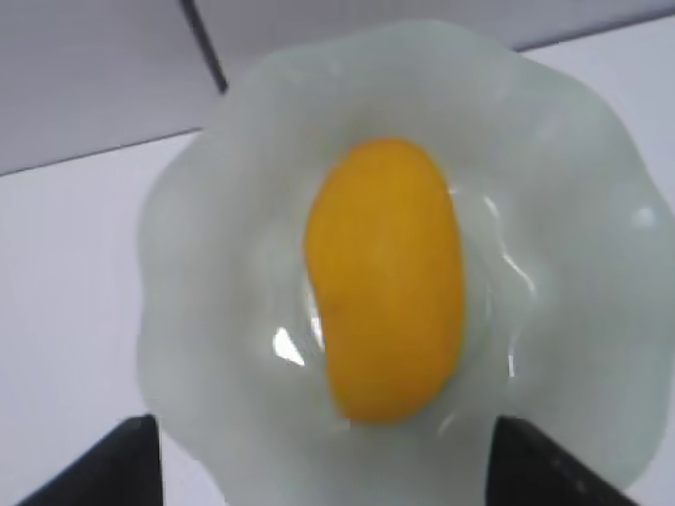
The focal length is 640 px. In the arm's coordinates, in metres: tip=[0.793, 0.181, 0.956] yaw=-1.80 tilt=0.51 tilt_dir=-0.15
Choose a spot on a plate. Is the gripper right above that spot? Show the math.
Plate: at (571, 237)
Going straight down, the gripper lands at: (331, 415)
Error right in the picture ≈ 0.099 m
Error up in the picture ≈ 0.076 m
Picture right, in the arm's axes = (cos(yaw), sin(yaw)) = (cos(-1.80), sin(-1.80)) = (-0.227, -0.974)
Picture up, in the arm's axes = (-sin(yaw), cos(yaw)) = (0.974, -0.227)
Move = error right × picture right + error up × picture up = 0.099 × (-0.227, -0.974) + 0.076 × (0.974, -0.227) = (0.052, -0.114) m
Goal = tip + move = (0.793, 0.181) + (0.052, -0.114) = (0.845, 0.067) m
Distance to move = √(0.052² + (-0.114)²) = 0.125 m
Lined up (within 0.02 m)? 0.125 ≥ 0.02, so no
